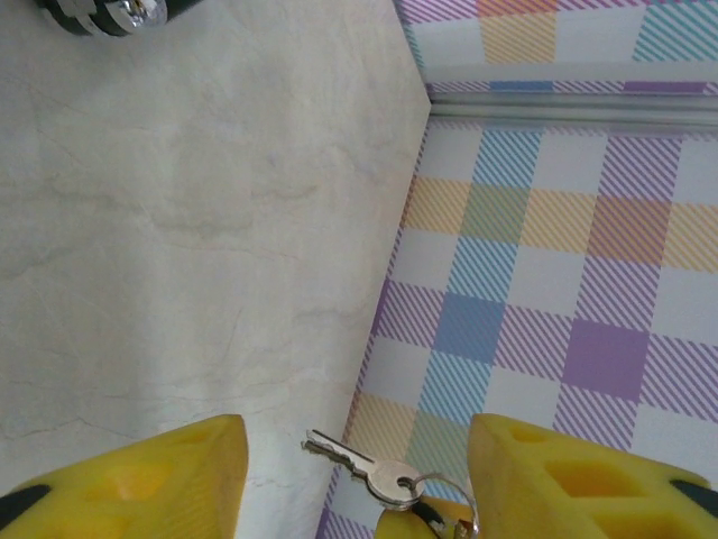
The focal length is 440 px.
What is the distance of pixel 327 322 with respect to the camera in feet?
1.611

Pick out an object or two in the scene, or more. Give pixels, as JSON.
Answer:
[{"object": "key", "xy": [366, 469]}]

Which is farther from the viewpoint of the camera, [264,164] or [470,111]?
[470,111]

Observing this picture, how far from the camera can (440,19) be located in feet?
1.788

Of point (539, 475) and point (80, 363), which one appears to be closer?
point (539, 475)

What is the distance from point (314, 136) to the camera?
1.315 ft

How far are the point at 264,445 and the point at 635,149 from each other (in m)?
0.609

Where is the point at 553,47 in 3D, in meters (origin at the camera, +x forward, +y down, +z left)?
(0.548, -0.280, -0.253)

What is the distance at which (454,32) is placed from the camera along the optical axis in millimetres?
561

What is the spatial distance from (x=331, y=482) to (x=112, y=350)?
457mm

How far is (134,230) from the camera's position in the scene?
0.251 m

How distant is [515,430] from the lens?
0.265ft

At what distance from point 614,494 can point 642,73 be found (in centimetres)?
65.0

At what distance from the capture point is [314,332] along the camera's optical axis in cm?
47.0

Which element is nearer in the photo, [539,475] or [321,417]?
[539,475]

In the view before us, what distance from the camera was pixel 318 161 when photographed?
41.2 cm

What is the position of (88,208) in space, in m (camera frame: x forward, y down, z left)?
(0.224, -0.032, 0.136)

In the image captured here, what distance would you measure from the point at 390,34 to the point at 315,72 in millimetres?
174
